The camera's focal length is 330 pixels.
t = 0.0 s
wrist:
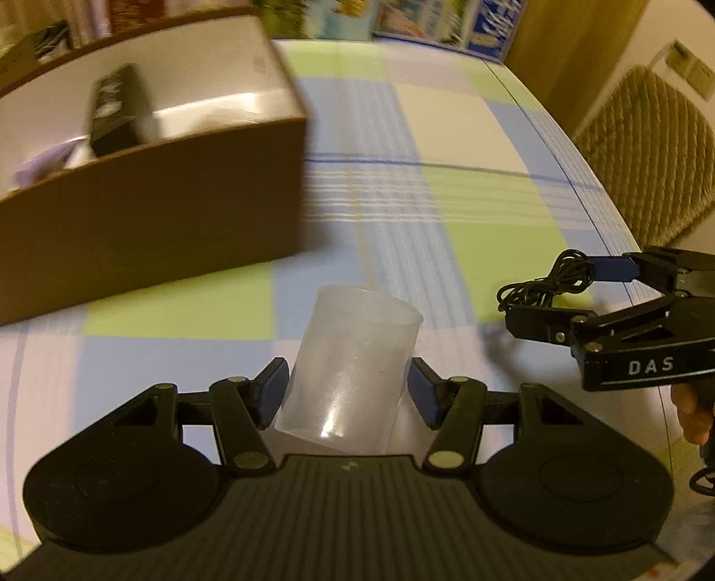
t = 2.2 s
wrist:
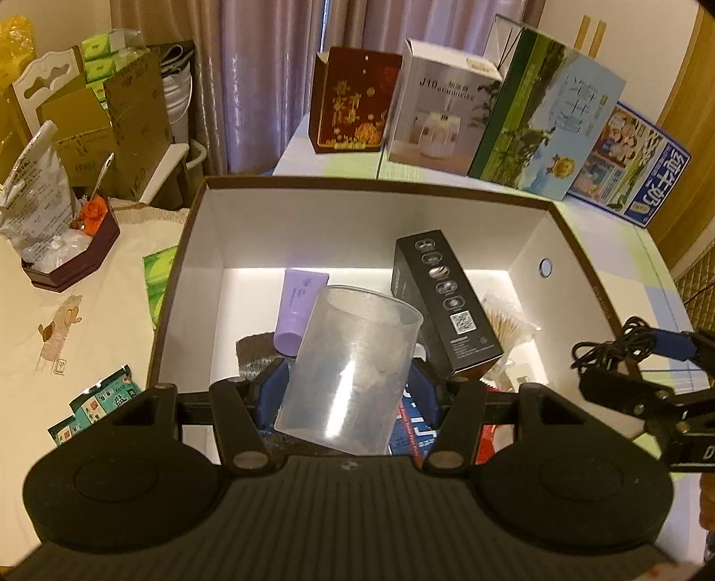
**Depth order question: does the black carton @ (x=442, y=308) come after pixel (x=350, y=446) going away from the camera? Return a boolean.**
True

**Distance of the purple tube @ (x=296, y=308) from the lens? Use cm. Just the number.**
27.1

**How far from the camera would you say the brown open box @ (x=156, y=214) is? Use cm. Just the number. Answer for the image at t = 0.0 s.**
15.2

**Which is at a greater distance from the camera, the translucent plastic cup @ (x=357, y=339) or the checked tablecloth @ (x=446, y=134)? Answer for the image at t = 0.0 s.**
checked tablecloth

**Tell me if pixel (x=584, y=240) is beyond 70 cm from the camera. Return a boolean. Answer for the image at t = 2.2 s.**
False

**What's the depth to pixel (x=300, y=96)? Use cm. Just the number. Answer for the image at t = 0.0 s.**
15.1

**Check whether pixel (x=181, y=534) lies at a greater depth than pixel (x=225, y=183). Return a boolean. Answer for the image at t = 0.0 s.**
False

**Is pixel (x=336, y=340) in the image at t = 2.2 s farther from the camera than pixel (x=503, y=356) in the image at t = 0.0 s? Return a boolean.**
False

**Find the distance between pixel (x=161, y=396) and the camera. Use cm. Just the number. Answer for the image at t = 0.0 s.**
8.1

